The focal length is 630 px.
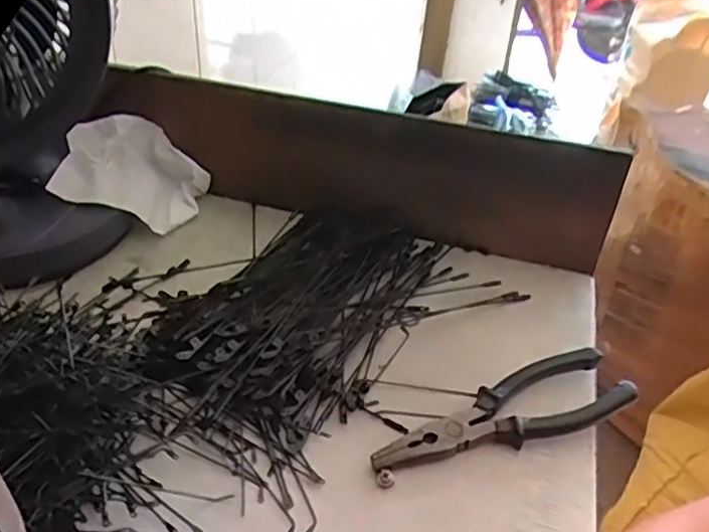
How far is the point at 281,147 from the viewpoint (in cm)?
57.4

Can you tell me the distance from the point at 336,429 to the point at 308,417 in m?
0.019

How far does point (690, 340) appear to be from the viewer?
4.039 feet

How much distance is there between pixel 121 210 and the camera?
0.523m

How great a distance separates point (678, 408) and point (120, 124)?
103.7 cm

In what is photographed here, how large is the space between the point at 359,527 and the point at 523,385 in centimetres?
15.1

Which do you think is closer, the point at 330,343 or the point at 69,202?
the point at 330,343

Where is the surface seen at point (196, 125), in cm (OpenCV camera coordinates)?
(-14.7, -13.1, 59.2)

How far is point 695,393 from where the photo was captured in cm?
106.2

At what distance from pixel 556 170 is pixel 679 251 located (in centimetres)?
65.8

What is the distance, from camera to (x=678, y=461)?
111.2cm

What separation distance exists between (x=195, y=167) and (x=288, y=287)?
6.53 inches

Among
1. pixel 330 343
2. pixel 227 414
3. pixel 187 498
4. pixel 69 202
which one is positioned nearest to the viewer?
pixel 187 498

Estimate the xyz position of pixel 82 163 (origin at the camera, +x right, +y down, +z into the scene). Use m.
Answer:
(-0.231, -0.087, 0.540)

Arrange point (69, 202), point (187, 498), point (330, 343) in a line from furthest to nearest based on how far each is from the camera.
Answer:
point (69, 202), point (330, 343), point (187, 498)

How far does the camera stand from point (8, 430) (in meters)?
0.319

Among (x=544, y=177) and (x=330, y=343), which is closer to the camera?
(x=330, y=343)

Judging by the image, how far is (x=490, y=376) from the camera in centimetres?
44.8

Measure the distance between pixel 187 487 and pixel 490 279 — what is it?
0.284 meters

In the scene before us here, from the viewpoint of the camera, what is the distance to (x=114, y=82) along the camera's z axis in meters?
0.581

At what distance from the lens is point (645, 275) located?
3.678 ft

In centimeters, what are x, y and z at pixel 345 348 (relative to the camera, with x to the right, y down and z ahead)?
(-0.6, 5.9, 45.4)

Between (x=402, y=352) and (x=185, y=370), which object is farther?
(x=402, y=352)
